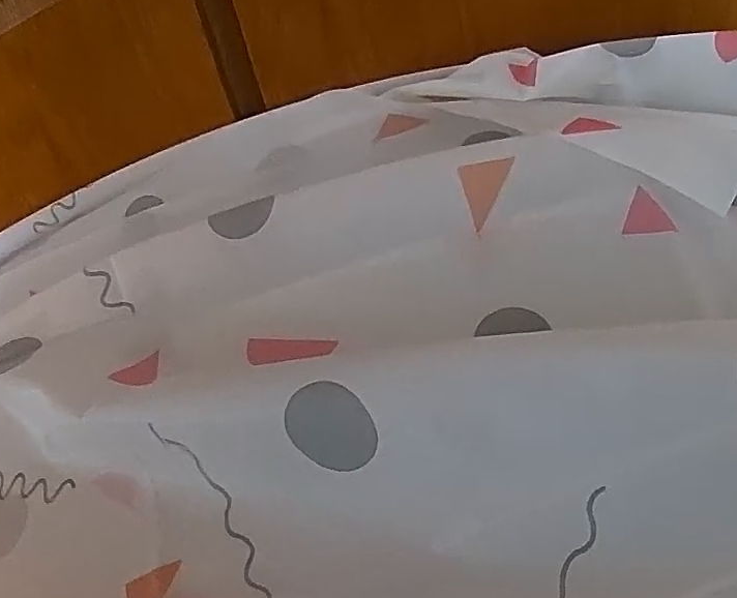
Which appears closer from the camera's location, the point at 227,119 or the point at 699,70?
the point at 699,70

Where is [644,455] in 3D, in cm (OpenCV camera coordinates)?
(7.6, 4.2, 16.1)

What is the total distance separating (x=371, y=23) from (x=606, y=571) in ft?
1.04

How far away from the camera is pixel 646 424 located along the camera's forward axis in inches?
6.29

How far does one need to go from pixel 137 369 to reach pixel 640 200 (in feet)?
0.74

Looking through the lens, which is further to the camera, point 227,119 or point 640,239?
point 227,119

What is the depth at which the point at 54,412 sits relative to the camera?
0.25m

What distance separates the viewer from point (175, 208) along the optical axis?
0.35 m

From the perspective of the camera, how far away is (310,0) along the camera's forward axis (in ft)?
1.11

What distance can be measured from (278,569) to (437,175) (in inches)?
6.78

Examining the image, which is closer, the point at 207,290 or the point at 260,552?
the point at 260,552

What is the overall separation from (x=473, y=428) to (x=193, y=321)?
149mm

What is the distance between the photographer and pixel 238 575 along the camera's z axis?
0.20 meters

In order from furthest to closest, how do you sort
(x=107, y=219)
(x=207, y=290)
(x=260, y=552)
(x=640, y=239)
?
(x=107, y=219), (x=207, y=290), (x=640, y=239), (x=260, y=552)

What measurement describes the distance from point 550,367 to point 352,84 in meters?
0.27

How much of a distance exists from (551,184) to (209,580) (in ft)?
0.69

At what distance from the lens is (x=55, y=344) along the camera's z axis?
283 millimetres

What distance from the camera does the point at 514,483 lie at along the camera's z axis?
0.18 meters

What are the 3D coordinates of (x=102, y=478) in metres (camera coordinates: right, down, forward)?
(-0.114, 0.066, 0.244)

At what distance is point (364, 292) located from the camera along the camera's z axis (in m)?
0.27

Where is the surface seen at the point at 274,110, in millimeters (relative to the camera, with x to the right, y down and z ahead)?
(-60, -116, 374)

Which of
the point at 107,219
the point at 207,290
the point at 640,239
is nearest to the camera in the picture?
the point at 640,239

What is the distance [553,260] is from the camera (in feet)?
0.84
